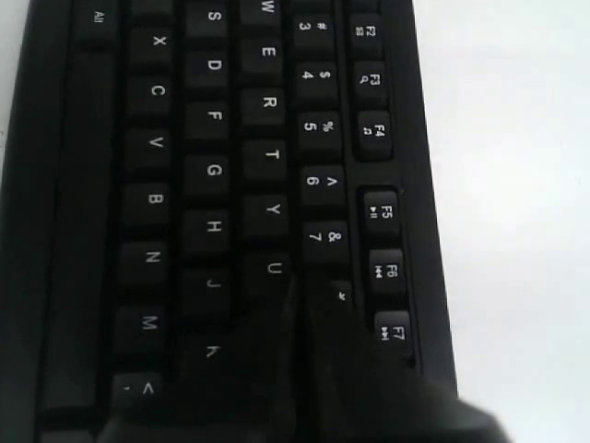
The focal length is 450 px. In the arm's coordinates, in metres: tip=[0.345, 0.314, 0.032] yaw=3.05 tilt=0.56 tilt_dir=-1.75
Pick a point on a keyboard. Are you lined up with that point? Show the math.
Keyboard: at (214, 149)
Going straight down, the gripper lands at: (294, 325)
Error right in the picture ≈ -0.027 m
Error up in the picture ≈ 0.057 m
Picture right, in the arm's axes = (cos(yaw), sin(yaw)) = (cos(3.05), sin(3.05)) = (-0.996, 0.091)
Picture up, in the arm's axes = (-sin(yaw), cos(yaw)) = (-0.091, -0.996)
Move = error right * picture right + error up * picture up = -0.027 * (-0.996, 0.091) + 0.057 * (-0.091, -0.996) = (0.022, -0.059) m
New position = tip + move = (0.345, 0.314) + (0.022, -0.059) = (0.367, 0.255) m
Distance to move = sqrt(0.022^2 + (-0.059)^2) = 0.063 m
Lined up (within 0.02 m)? 0.063 >= 0.02, so no
